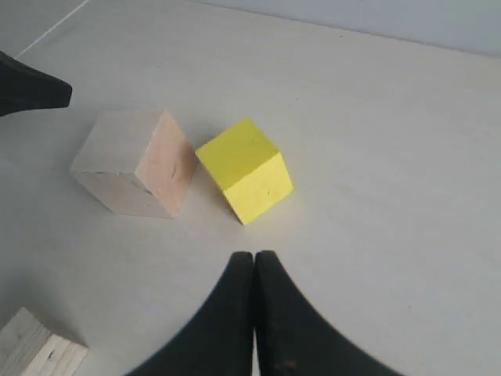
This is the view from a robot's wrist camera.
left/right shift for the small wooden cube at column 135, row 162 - left 101 mm
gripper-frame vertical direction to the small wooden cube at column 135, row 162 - down
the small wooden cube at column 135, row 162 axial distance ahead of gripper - 228 mm
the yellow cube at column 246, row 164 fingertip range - 211 mm
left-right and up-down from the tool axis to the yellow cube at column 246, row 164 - left 2 mm, down 34 mm
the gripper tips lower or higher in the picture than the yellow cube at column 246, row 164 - lower
